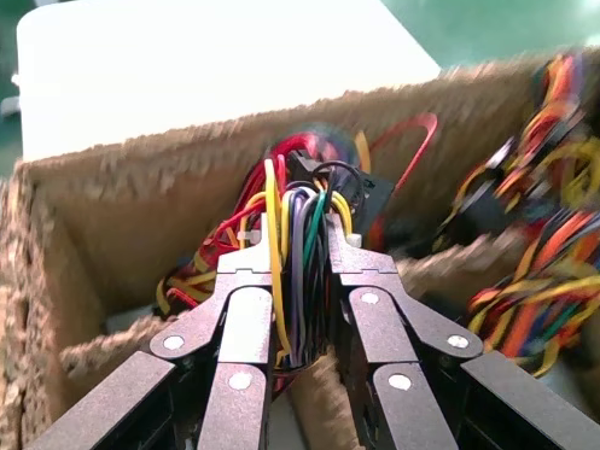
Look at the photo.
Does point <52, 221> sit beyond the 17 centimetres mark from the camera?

yes

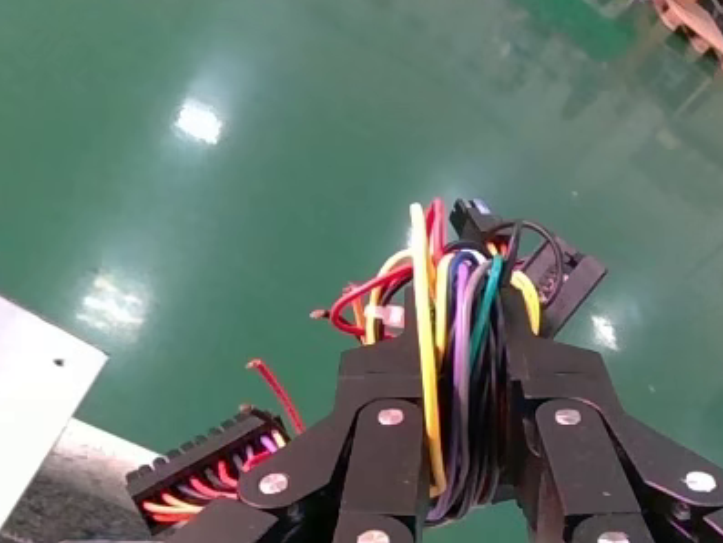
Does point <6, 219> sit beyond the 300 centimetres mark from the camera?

no

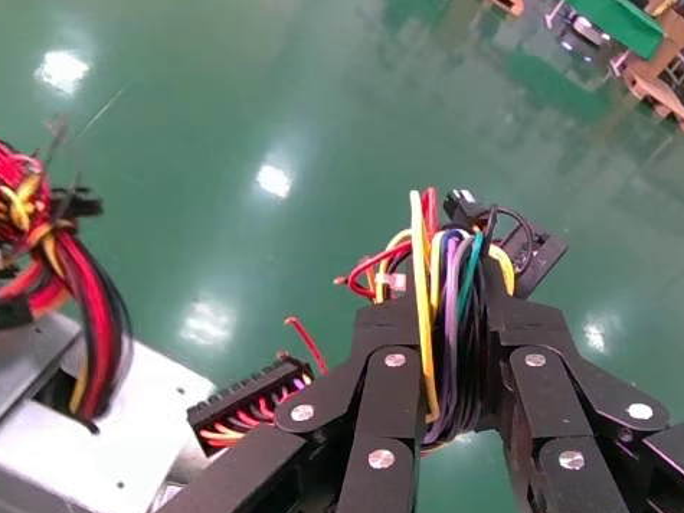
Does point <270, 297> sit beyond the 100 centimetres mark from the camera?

yes

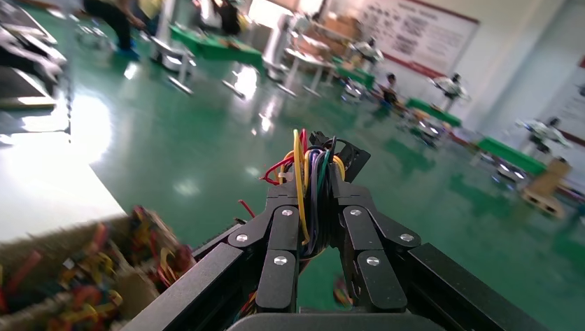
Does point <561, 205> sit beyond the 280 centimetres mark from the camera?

yes

